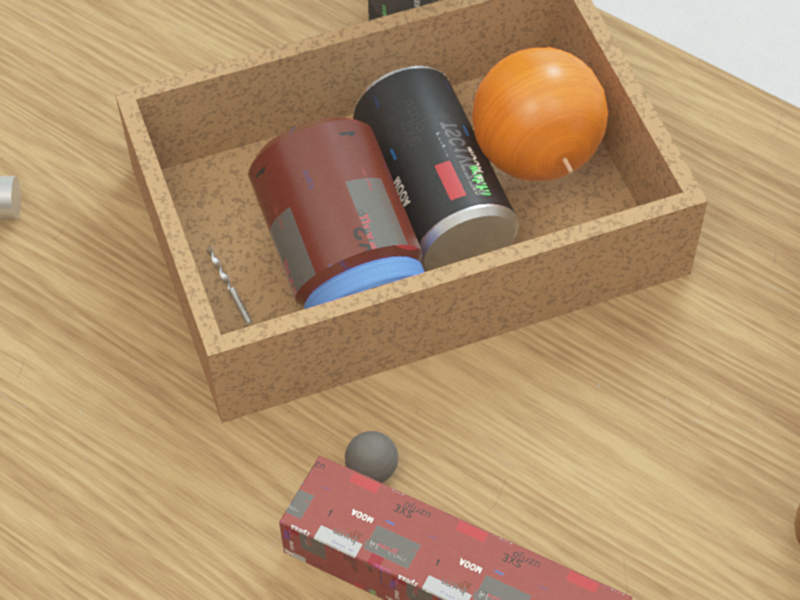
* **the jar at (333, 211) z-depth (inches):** 38.0
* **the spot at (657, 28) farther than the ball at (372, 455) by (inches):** 47.3
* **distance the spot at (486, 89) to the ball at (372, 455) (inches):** 9.0
